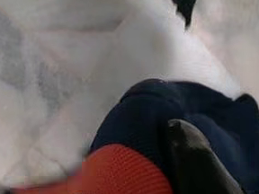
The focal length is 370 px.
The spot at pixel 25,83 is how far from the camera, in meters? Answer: 0.697
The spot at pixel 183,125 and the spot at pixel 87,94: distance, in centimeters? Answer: 61.1
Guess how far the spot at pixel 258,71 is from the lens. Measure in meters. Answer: 0.686
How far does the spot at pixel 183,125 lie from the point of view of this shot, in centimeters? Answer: 8.7
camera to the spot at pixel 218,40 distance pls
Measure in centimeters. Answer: 69.5
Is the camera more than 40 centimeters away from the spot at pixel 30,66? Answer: Yes.
